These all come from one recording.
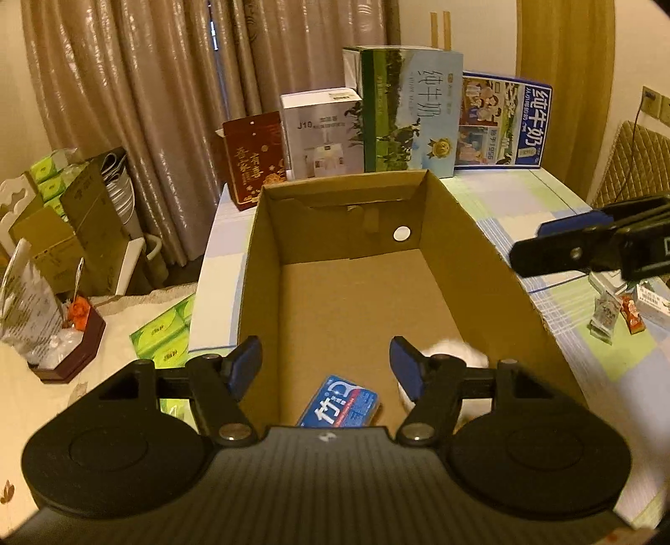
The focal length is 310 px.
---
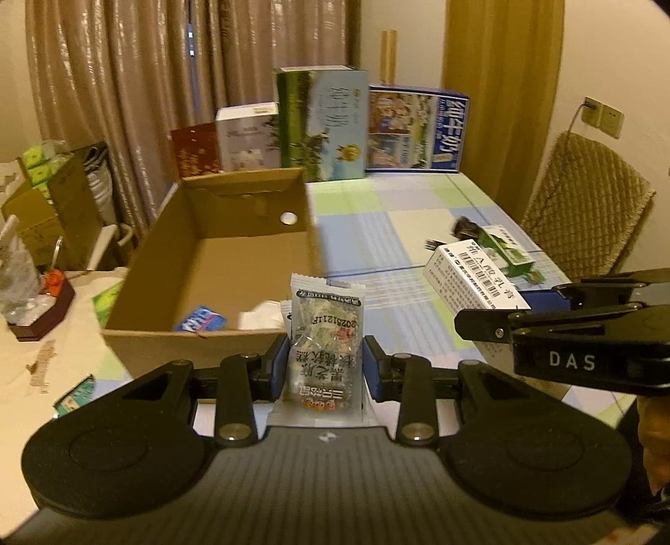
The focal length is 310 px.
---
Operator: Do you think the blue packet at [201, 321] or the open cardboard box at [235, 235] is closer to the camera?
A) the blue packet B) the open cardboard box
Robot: A
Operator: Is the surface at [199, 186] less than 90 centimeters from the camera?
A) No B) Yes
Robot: B
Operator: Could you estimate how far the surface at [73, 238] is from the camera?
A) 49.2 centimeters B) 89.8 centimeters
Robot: B
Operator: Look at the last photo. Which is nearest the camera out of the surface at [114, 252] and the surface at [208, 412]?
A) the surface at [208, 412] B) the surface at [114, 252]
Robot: A
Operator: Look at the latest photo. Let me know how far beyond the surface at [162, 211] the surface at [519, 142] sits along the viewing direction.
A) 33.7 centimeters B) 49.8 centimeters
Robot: B
